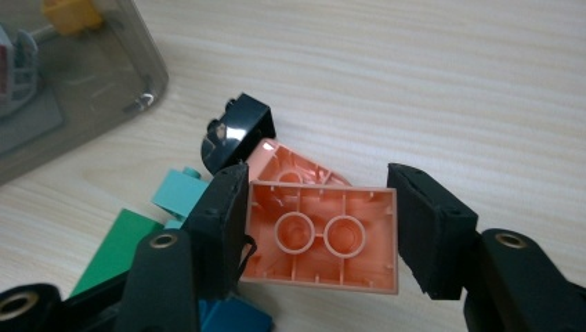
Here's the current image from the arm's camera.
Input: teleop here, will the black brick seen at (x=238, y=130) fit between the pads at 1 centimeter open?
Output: nope
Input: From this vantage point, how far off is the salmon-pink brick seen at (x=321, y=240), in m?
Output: 0.088 meters
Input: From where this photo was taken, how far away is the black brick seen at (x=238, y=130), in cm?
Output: 15.7 centimeters
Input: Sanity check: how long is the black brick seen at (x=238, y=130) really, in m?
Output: 0.045 meters
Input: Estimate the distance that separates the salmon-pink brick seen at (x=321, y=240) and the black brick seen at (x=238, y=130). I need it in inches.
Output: 3.5 inches
